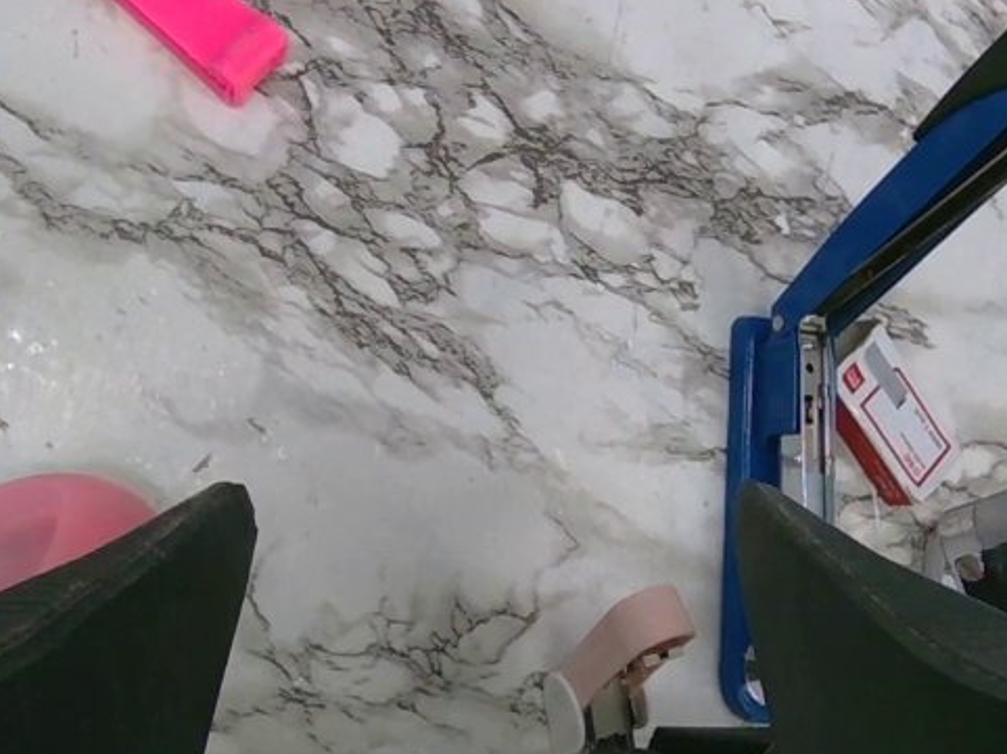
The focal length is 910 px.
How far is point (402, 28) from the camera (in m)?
0.311
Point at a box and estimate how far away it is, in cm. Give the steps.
Location: (899, 441)
Edge pixels: (842, 349), (935, 488)
Size in pixels = √((935 − 842)² + (488 − 349)²) = 167 px
Physical size ≈ 7.0 cm
Depth = focal length × physical size / size in pixels = 910 × 7.0 / 167 = 38.1 cm
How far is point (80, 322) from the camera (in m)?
0.261
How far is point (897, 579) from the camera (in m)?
0.101
